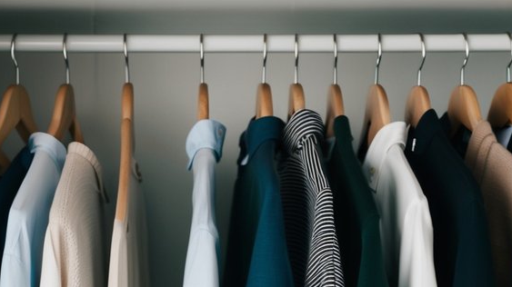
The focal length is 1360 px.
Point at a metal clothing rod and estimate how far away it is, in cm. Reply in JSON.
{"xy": [194, 44], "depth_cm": 159.8}
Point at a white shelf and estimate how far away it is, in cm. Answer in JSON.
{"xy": [195, 10], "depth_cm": 164.0}
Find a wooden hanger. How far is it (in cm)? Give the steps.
Location: (126, 143)
Opposite edges: (124, 34), (124, 222)
Size in pixels = 222 - 34 = 188 px
Physical size ≈ 21.4 cm
Depth = focal length × physical size / size in pixels = 1360 × 21.4 / 188 = 154.8 cm
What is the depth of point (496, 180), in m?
1.502
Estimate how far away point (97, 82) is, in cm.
183.8
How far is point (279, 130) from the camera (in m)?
1.542
